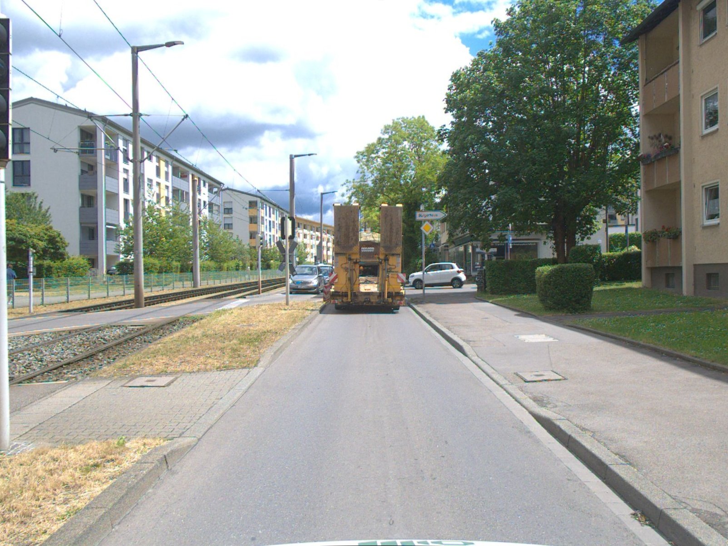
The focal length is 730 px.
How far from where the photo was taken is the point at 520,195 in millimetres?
29911

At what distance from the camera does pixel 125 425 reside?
23.1ft

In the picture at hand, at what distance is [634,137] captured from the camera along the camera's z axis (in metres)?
31.2

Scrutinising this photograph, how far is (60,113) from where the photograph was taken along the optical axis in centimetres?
6493

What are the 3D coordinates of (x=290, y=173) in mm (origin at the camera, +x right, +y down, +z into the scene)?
(-5623, -7353, 56730)

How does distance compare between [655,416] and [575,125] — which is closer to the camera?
[655,416]

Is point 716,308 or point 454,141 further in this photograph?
point 454,141

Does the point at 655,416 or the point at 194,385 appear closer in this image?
the point at 655,416

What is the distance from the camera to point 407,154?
54.3 meters

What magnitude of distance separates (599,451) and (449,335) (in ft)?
33.6

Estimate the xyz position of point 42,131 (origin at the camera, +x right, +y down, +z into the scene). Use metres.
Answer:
(-28.23, -11.82, 64.93)

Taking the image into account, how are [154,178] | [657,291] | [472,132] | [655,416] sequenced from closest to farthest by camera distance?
[655,416]
[657,291]
[472,132]
[154,178]

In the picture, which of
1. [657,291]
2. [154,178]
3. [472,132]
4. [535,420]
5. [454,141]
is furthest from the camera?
[154,178]

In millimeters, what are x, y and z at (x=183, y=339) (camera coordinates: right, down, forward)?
(-3629, 1278, 14825)

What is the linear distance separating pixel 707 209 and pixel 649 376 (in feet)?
52.9

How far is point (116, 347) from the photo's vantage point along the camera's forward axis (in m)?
14.6

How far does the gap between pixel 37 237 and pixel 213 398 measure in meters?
43.2

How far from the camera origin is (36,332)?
17.4 metres

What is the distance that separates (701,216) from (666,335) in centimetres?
1259

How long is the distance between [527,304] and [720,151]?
7336mm

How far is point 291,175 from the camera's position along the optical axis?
5669 centimetres

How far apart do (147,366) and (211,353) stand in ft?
5.23

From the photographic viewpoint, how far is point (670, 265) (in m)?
26.1
